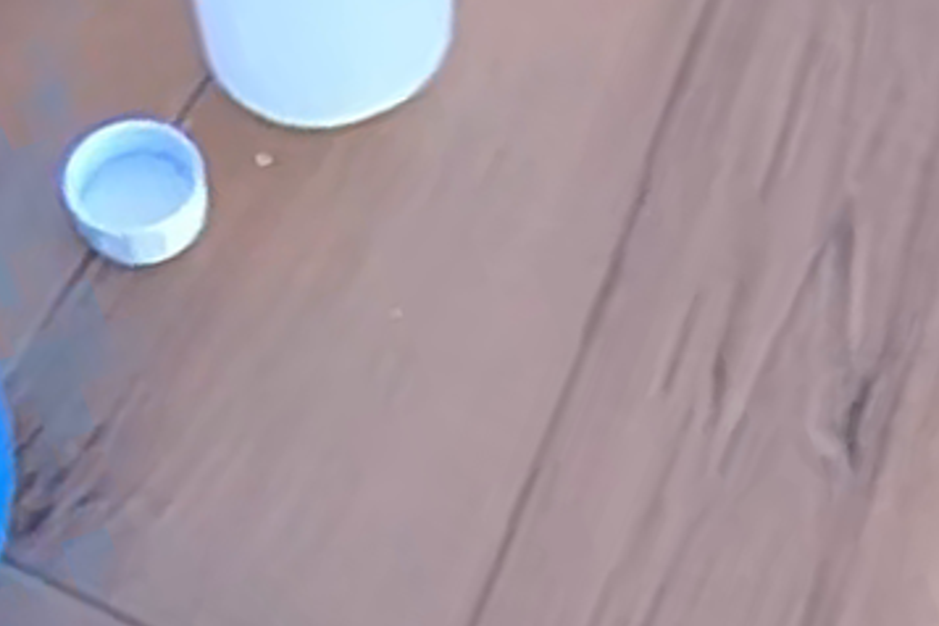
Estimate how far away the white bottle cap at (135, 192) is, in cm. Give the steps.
Opposite edges: (134, 118), (134, 268)
Physical span ≈ 5.5 cm
Span in pixels = 268 - 118 = 150 px
Focal length ≈ 1810 px
Depth = focal length * physical span / span in pixels = 1810 * 5.5 / 150 = 66.4 cm
